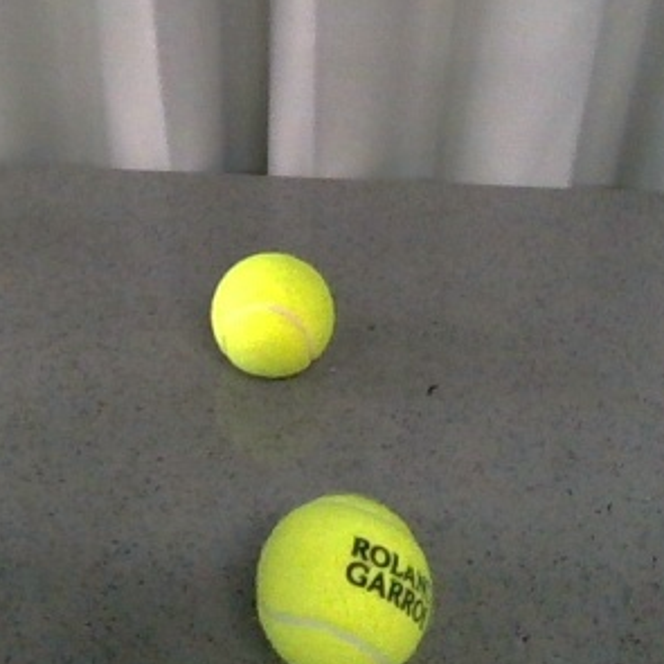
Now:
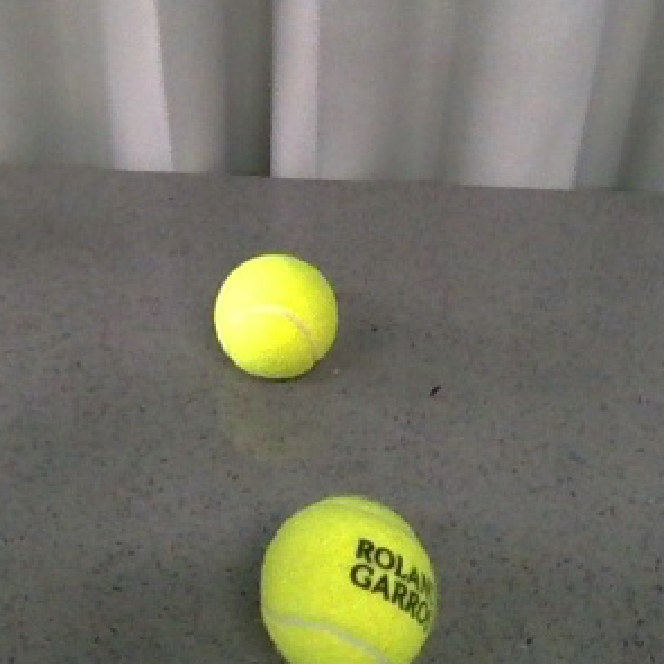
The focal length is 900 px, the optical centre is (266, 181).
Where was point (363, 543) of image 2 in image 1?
[359, 541]
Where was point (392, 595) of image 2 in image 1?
[388, 593]
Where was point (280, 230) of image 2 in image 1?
[277, 229]
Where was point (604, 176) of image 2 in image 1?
[601, 174]
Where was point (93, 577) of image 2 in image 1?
[89, 575]
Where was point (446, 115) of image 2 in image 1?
[444, 114]
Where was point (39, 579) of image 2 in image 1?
[35, 578]
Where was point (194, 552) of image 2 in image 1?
[191, 551]
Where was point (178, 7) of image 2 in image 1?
[175, 6]
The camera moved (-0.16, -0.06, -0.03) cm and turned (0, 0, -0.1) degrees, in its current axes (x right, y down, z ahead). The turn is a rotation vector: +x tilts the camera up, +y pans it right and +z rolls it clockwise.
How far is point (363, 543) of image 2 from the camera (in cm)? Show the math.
In image 1: (359, 541)
Lens distortion: small
Without the rotation = (359, 541) rotated by (0, 0, 0.1) degrees = (358, 541)
Parallax in x = 358 - 363 = -5 px, too small to triangulate
Depth by eye ≈ 32.7 cm
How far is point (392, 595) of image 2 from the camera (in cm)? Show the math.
In image 1: (388, 593)
Lens distortion: small
Without the rotation = (388, 593) rotated by (0, 0, 0.1) degrees = (387, 593)
Parallax in x = 387 - 392 = -5 px, too small to triangulate
Depth by eye ≈ 31.8 cm
